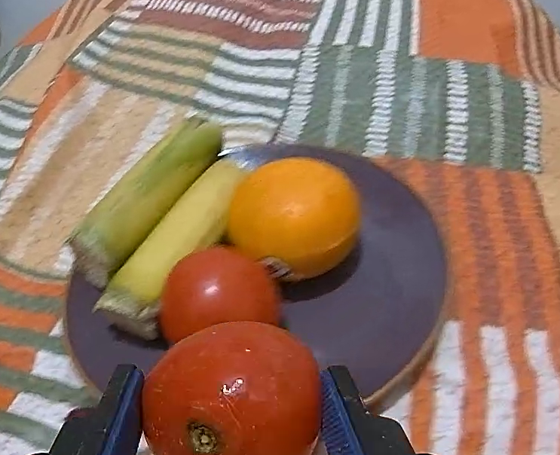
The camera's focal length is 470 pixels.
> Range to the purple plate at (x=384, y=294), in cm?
Along the camera's viewing axis, the purple plate at (x=384, y=294) is 20.5 centimetres out.
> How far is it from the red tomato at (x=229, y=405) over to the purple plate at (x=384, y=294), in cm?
The 3D distance between the red tomato at (x=229, y=405) and the purple plate at (x=384, y=294) comes to 12.4 centimetres.
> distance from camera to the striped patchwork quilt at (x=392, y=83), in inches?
From the viewpoint of this photo, the striped patchwork quilt at (x=392, y=83) is 14.8 inches away.
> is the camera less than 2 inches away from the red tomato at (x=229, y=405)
No.
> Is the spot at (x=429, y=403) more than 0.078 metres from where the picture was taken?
Yes.
